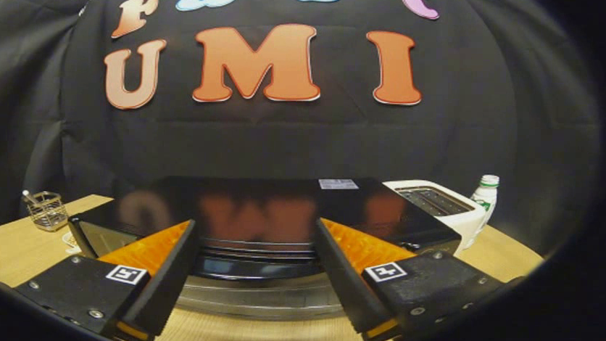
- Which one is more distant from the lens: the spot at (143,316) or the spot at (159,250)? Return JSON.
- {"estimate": "spot at (159,250)"}
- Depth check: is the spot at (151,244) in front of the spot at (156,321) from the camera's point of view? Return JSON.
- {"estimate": false}
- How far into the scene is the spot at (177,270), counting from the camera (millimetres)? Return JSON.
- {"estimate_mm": 87}
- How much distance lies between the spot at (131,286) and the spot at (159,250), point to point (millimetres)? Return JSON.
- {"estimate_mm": 45}
